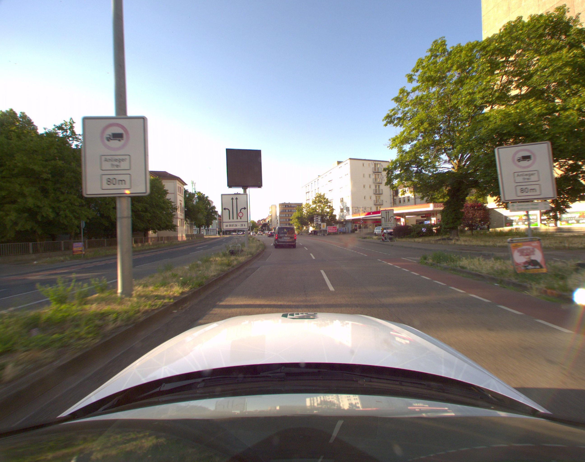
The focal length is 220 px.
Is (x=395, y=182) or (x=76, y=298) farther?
(x=395, y=182)

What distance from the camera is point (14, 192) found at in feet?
52.3

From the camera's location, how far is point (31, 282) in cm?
795

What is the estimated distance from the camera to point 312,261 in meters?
10.5

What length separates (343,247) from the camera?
61.1ft

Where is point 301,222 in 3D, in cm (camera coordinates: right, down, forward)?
(156, -224, 6949)

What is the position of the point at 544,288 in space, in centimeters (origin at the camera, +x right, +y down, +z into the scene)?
(563, 131, 496)

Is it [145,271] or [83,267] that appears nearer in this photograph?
[145,271]

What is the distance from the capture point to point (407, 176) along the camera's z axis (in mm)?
16812

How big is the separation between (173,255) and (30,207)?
36.2 ft

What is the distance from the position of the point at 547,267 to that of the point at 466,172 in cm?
1369

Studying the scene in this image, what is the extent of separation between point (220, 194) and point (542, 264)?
1339 centimetres

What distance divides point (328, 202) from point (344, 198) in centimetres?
448

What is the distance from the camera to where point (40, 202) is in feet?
52.3

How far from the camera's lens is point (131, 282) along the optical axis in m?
6.98

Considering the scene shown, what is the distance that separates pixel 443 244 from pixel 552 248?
220 inches

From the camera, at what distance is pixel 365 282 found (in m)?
6.36

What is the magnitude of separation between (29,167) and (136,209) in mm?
8384

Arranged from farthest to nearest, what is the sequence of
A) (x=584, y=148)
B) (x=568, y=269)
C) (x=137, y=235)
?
1. (x=137, y=235)
2. (x=584, y=148)
3. (x=568, y=269)

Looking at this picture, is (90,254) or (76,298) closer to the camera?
(76,298)

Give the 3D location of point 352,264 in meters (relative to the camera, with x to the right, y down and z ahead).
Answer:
(2.46, 1.49, 9.62)

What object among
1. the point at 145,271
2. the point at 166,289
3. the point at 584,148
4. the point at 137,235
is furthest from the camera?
the point at 137,235

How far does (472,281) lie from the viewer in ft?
20.5
